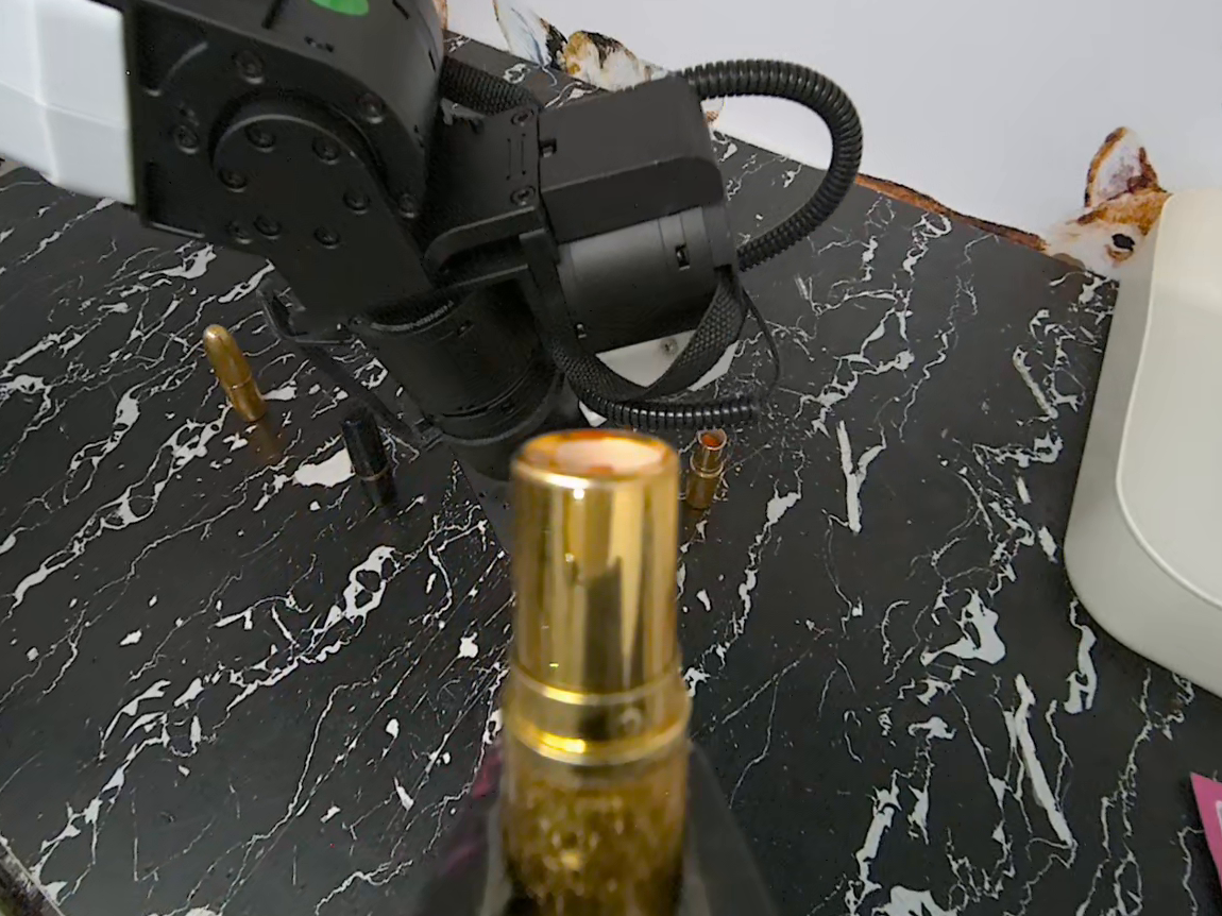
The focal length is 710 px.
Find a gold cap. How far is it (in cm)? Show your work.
Pixel: (638, 699)
Edges: (514, 597), (676, 597)
Apparent size = 676 - 514 = 162 px
True size ≈ 1.6 cm
Distance from the camera = focal length · true size / apparent size = 710 · 1.6 / 162 = 7.0 cm
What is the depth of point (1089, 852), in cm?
33.4
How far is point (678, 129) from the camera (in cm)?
19.6
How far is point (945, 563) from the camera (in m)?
0.424
